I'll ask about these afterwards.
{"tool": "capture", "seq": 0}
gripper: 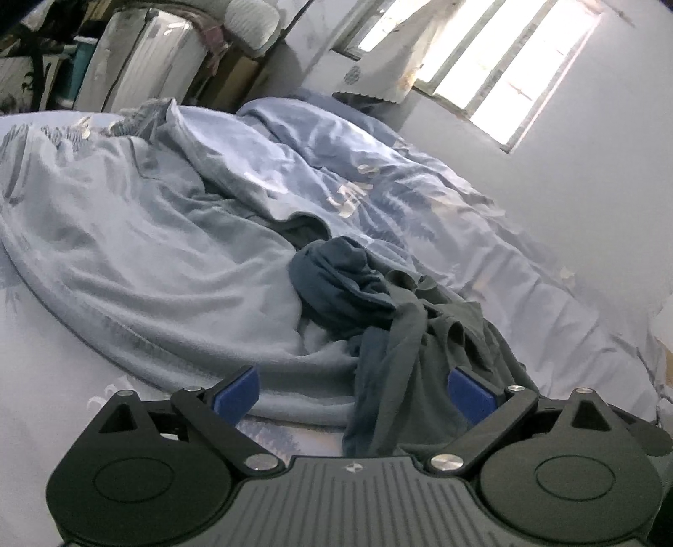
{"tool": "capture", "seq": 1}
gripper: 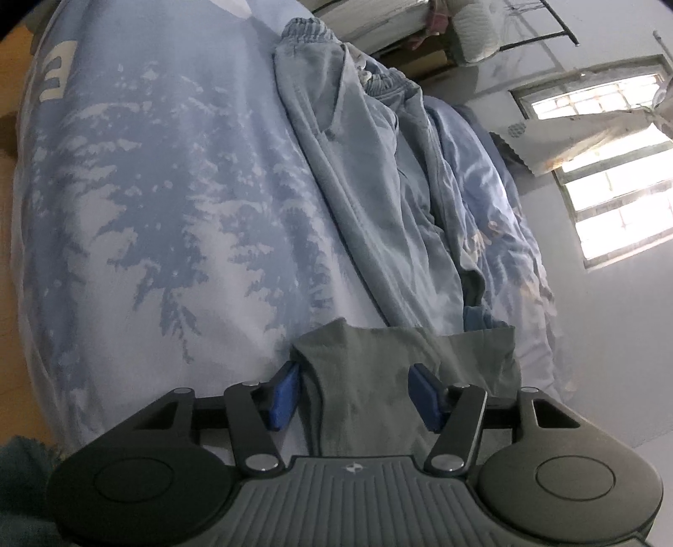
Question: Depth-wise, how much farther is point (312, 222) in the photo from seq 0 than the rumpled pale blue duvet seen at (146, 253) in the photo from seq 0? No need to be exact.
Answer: Around 18 cm, I think.

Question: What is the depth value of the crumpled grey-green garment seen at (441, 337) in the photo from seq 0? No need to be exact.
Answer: Its depth is about 28 cm.

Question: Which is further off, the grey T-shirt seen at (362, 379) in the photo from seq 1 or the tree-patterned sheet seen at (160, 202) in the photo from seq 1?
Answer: I'd go with the grey T-shirt.

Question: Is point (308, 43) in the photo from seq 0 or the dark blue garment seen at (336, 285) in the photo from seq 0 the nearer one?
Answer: Should be the dark blue garment seen at (336, 285) in the photo from seq 0.

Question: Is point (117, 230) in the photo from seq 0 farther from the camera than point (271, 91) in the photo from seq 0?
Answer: Nope

